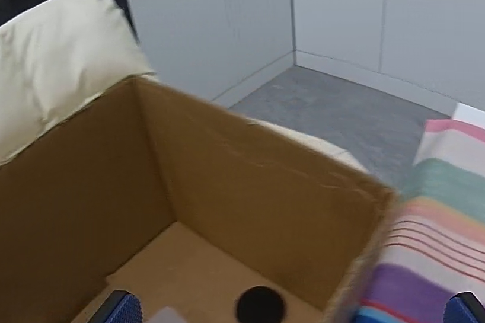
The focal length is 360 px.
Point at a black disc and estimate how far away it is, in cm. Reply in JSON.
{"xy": [262, 308], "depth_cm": 37.5}
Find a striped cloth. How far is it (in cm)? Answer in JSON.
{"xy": [476, 193], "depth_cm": 42.9}
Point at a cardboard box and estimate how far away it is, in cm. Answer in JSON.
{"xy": [160, 195], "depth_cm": 42.0}
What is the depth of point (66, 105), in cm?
43.2
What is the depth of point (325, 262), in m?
0.313
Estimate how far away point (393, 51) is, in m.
1.291
